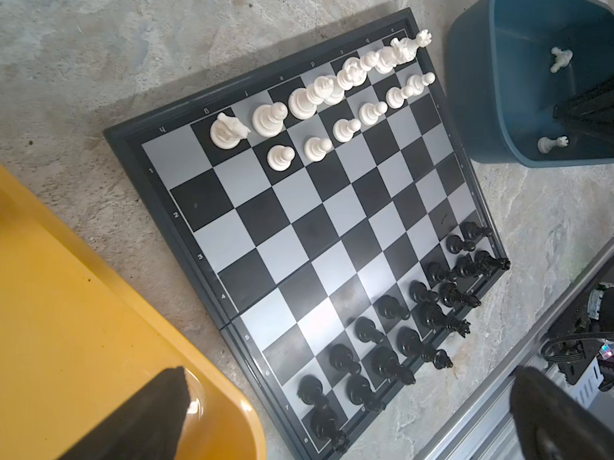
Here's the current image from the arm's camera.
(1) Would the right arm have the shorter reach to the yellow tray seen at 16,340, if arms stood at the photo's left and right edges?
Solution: no
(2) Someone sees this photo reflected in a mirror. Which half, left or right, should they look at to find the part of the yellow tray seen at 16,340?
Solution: right
